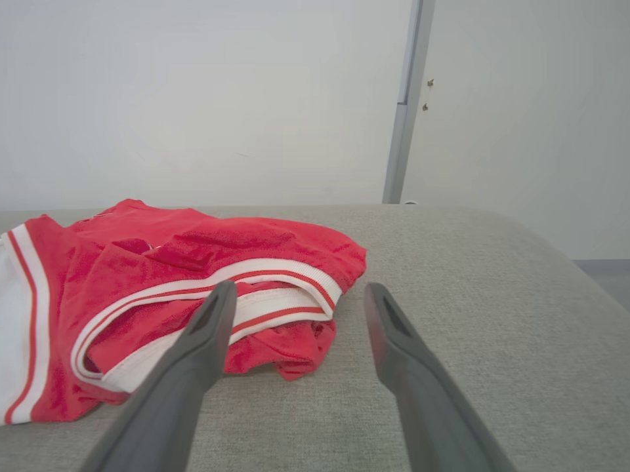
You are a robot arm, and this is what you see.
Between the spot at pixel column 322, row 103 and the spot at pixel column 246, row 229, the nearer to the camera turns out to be the spot at pixel column 246, row 229.
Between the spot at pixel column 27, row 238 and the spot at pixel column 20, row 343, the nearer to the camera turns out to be the spot at pixel column 20, row 343.
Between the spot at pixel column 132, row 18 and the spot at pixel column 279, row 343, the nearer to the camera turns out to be the spot at pixel column 279, row 343.
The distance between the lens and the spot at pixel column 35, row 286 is twenty-two centimetres.
